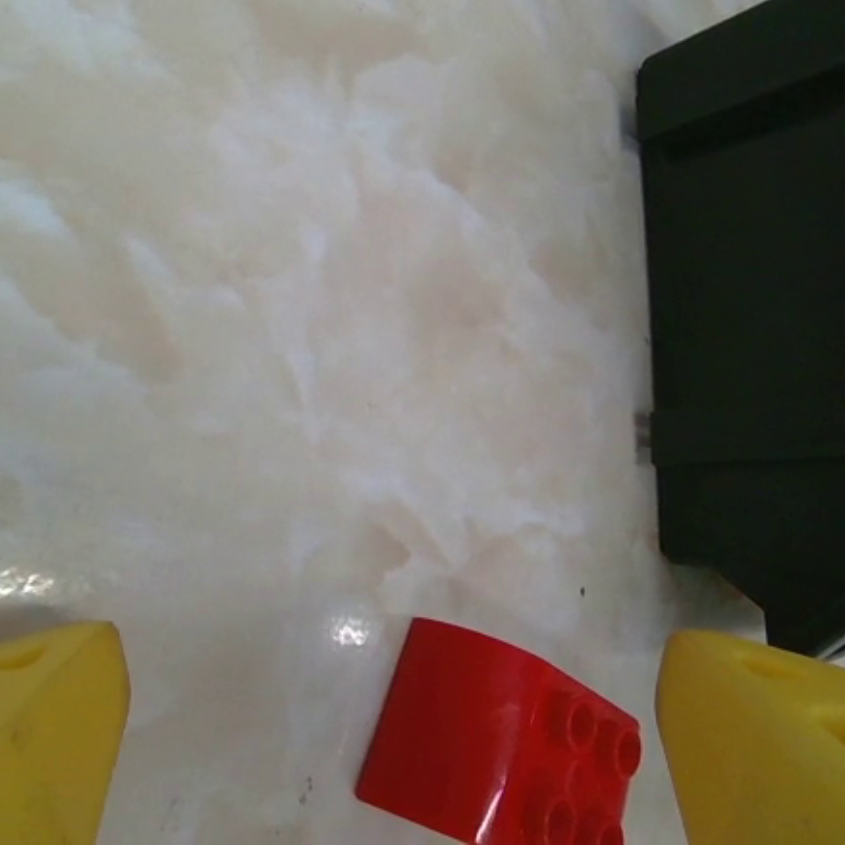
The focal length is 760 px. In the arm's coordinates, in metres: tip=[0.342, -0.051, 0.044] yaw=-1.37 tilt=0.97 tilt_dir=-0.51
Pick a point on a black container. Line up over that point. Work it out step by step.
Black container: at (828, 132)
Spot straight below the gripper: (249, 643)
Offset right in the image ~ 0.117 m
Offset up in the image ~ 0.113 m
Image right, in the arm's axes = (cos(yaw), sin(yaw)) = (cos(-1.37), sin(-1.37)) = (0.199, -0.980)
Image up, in the arm's axes = (-sin(yaw), cos(yaw)) = (0.980, 0.199)
Move = offset right * image right + offset up * image up = 0.117 * (0.199, -0.980) + 0.113 * (0.980, 0.199) = (0.134, -0.092) m
Goal = tip + move = (0.342, -0.051) + (0.134, -0.092) = (0.476, -0.143) m
Distance to move = sqrt(0.134**2 + (-0.092)**2) = 0.163 m
Already lined up (within 0.02 m)? 0.163 >= 0.02, so no
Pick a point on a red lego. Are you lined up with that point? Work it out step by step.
Red lego: at (494, 749)
Spot straight below the gripper: (249, 643)
Offset right in the image ~ 0.036 m
Offset up in the image ~ -0.017 m
Image right, in the arm's axes = (cos(yaw), sin(yaw)) = (cos(-1.37), sin(-1.37)) = (0.199, -0.980)
Image up, in the arm's axes = (-sin(yaw), cos(yaw)) = (0.980, 0.199)
Move = offset right * image right + offset up * image up = 0.036 * (0.199, -0.980) + (-0.017) * (0.980, 0.199) = (-0.009, -0.039) m
Goal = tip + move = (0.342, -0.051) + (-0.009, -0.039) = (0.333, -0.090) m
Distance to move = sqrt((-0.009)**2 + (-0.039)**2) = 0.040 m
Lined up (within 0.02 m)? 0.040 >= 0.02, so no
